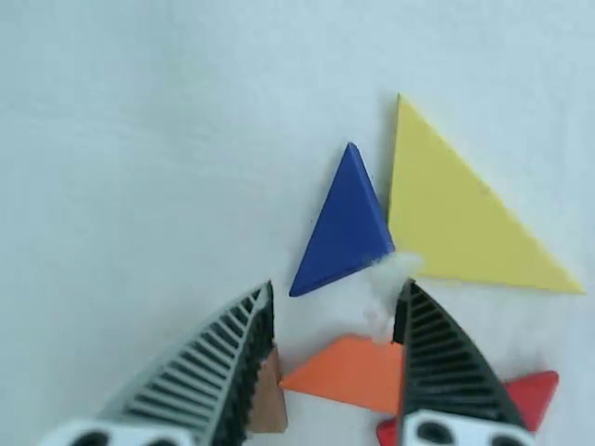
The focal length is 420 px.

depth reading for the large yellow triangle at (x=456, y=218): 160 millimetres
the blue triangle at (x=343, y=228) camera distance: 171 millimetres
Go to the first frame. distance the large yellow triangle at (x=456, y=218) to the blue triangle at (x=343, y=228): 43 millimetres
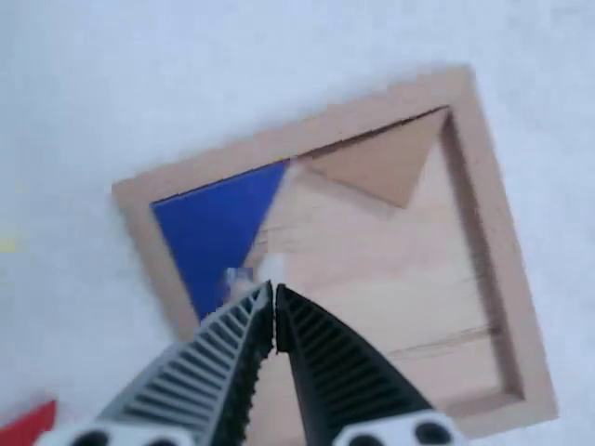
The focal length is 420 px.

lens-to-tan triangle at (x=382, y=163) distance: 144 millimetres
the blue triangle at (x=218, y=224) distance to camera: 142 millimetres
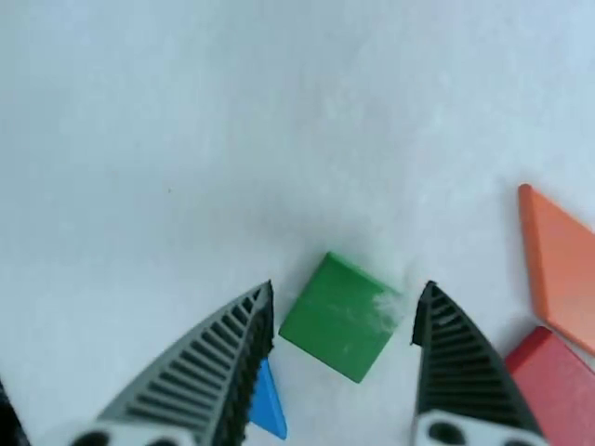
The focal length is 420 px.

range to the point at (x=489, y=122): 154 millimetres
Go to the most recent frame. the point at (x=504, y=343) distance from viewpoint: 158 millimetres
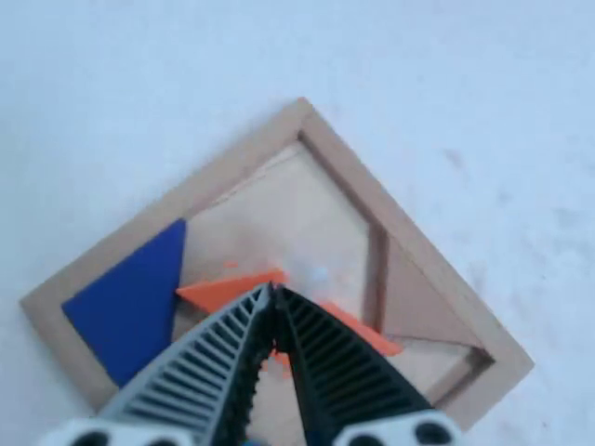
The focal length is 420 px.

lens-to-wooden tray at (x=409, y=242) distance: 152 millimetres
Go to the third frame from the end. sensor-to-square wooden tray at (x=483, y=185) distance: 144 millimetres
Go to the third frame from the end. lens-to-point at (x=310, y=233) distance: 149 millimetres
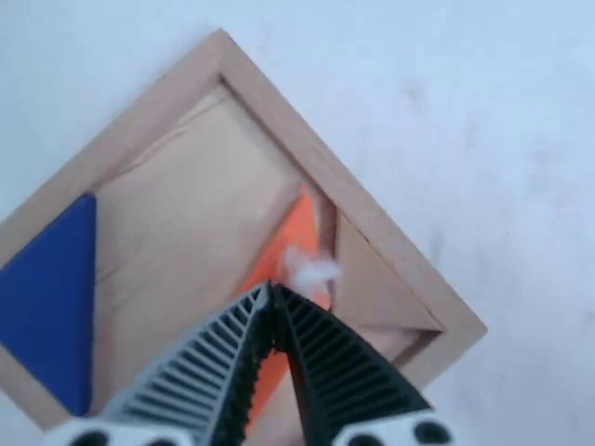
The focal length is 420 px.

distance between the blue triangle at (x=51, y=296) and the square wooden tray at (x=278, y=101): 90 millimetres
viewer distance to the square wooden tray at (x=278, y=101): 131 millimetres
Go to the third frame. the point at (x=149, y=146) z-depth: 158 millimetres
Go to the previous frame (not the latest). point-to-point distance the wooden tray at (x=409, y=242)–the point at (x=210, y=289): 72 millimetres
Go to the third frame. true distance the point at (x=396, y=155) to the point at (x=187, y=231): 83 millimetres
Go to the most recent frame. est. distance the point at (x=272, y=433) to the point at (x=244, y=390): 49 millimetres
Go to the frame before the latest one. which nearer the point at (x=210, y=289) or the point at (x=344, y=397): the point at (x=344, y=397)
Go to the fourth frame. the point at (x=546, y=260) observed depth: 156 millimetres
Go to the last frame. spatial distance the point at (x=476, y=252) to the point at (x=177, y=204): 97 millimetres
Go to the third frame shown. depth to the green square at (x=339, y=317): 151 millimetres
